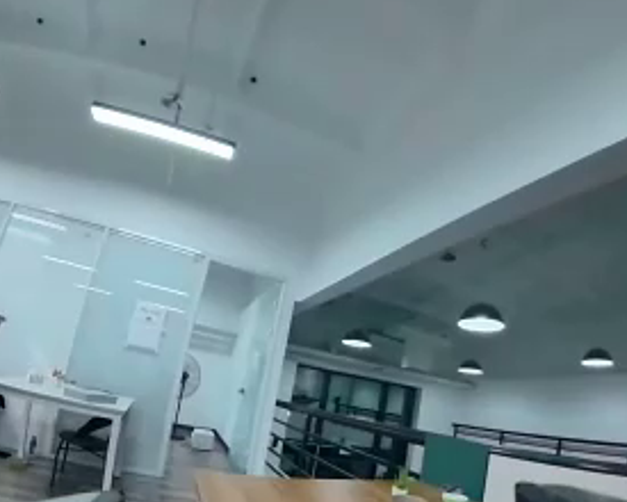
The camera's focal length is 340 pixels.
The z-distance from the camera to the spot at pixel (466, 185) is six feet.
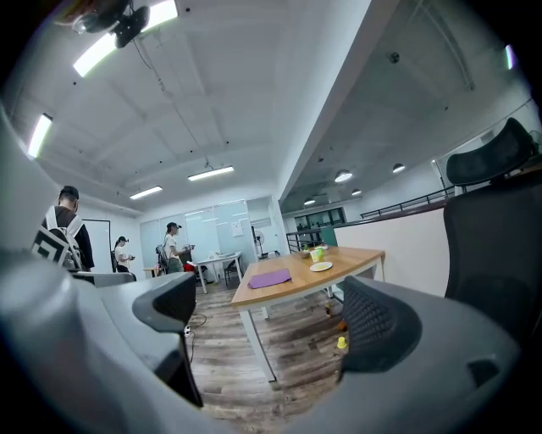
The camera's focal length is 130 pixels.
The z-distance from the camera to the spot at pixel (333, 180) is seventeen feet.
